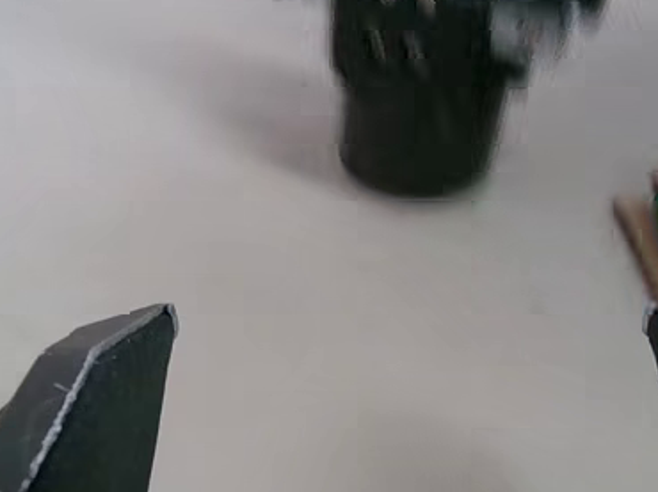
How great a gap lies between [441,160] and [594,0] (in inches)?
2.01

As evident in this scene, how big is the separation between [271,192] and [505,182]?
6.2 centimetres

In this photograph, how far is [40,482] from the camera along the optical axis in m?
0.061

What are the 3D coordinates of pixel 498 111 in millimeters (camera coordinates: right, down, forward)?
(44, -35, 181)

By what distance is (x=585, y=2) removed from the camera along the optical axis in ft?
0.508

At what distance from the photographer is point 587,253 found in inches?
6.66

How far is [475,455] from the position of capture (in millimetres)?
123

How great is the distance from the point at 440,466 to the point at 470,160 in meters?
0.089

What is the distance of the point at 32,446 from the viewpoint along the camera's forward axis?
0.063 meters

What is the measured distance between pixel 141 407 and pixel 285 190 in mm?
102

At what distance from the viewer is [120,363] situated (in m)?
0.079

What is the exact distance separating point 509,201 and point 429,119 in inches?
1.20

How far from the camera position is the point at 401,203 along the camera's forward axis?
17.9 cm

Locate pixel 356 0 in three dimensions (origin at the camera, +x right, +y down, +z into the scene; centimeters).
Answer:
(0.6, -5.5, 15.8)

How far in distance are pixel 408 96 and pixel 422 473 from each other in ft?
0.297

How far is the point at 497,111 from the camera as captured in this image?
18.1 centimetres

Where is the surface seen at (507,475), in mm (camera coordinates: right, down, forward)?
(31, 40, 120)

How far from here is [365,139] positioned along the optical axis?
0.600 feet
